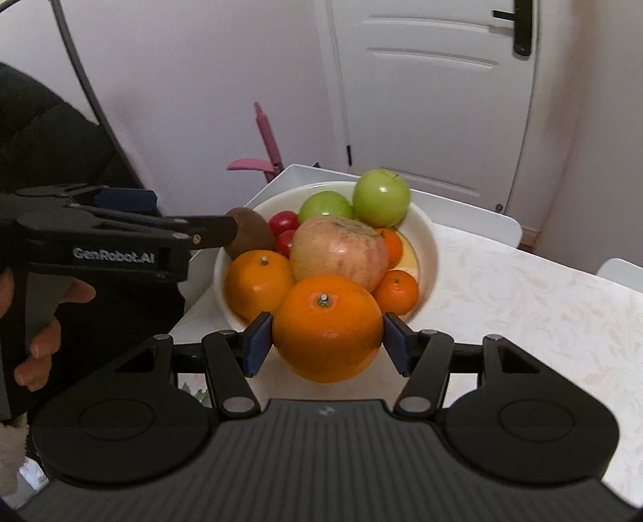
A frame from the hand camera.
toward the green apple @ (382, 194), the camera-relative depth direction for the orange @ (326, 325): farther
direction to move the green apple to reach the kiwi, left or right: left
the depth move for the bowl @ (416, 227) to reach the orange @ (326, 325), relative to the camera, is closer
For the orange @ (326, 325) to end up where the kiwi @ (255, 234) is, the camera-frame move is 6 centimeters to the left, 4 centimeters up and 14 centimeters forward.
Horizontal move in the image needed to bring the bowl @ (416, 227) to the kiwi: left.
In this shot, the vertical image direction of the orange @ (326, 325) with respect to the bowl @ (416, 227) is down.
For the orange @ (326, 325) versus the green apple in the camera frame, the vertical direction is down.
